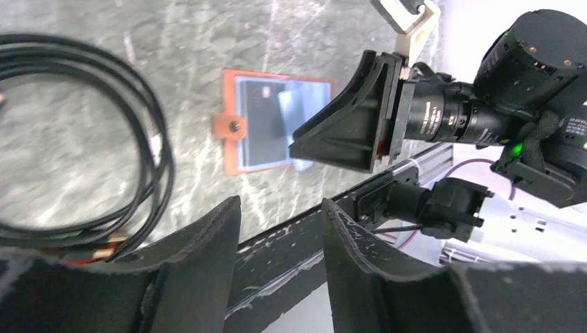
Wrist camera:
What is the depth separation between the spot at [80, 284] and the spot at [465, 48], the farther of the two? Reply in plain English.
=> Approximately 58.9 cm.
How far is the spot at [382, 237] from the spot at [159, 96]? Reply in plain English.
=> Straight line: 44.2 cm.
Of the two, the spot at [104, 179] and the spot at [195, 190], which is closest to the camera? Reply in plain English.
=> I'd say the spot at [104, 179].
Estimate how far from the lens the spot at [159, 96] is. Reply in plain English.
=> Maybe 25.3 cm.
